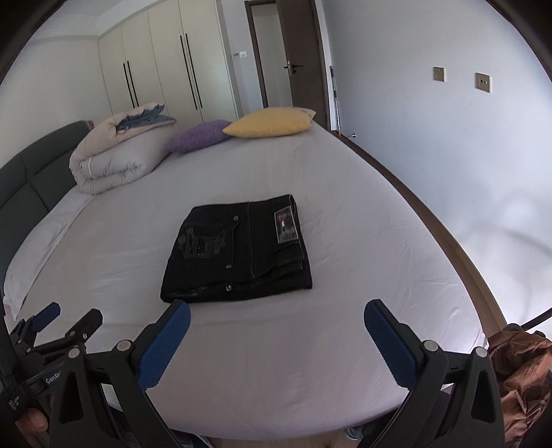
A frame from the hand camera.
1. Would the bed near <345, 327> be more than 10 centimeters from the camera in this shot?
Yes.
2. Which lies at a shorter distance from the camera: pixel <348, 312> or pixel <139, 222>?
pixel <348, 312>
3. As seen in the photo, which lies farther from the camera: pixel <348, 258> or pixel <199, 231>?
pixel <199, 231>
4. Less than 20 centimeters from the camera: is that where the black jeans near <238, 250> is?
No.
